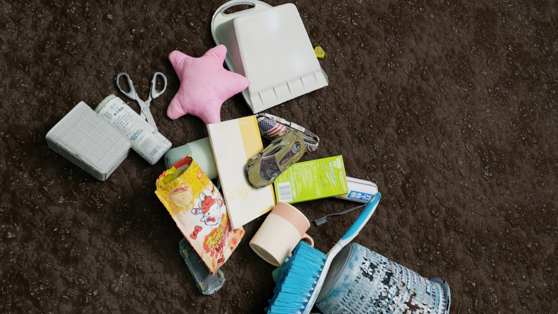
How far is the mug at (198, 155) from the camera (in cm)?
79.8
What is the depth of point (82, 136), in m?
0.687
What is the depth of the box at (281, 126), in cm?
90.0
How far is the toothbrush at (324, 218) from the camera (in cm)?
93.3
